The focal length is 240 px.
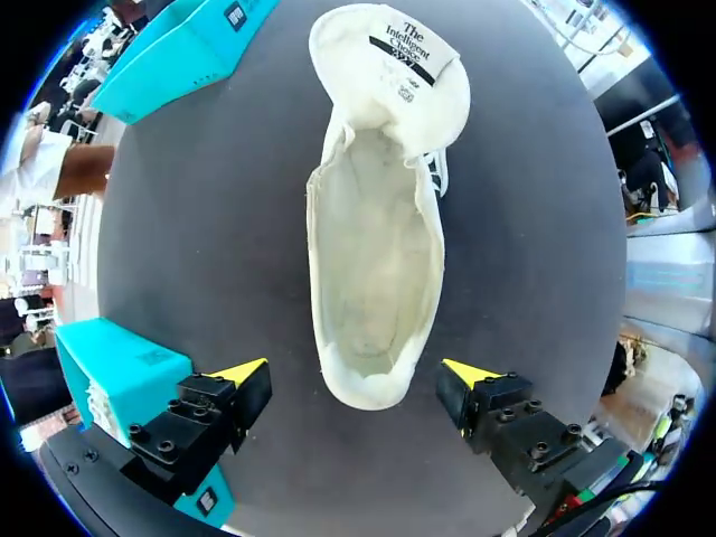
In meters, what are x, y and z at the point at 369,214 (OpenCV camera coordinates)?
(0.012, -0.050, 0.192)

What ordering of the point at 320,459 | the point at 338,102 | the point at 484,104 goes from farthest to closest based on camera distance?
1. the point at 320,459
2. the point at 484,104
3. the point at 338,102

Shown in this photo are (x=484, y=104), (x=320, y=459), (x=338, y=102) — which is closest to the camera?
(x=338, y=102)

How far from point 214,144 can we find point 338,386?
0.303m

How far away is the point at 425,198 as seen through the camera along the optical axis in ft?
0.366

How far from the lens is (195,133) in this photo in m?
0.230

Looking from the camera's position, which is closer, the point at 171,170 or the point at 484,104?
the point at 484,104

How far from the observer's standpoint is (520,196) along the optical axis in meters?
0.202

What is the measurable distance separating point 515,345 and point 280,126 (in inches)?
14.03

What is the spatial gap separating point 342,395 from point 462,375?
59 millimetres

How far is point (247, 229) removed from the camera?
0.227 metres

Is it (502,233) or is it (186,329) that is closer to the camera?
(502,233)

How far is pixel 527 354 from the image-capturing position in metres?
0.206

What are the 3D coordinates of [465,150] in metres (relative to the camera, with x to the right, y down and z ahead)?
(0.116, -0.131, 0.206)

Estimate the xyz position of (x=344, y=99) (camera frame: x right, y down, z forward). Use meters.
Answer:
(-0.006, -0.094, 0.102)

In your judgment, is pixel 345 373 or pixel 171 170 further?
pixel 171 170

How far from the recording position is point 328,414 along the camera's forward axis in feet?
0.743

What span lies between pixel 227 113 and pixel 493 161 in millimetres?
333

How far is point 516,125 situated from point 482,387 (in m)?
0.301

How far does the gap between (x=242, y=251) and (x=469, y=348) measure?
0.836 ft

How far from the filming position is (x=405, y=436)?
22.1cm

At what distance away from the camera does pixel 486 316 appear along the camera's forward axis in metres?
0.210

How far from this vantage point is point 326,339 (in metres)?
0.128
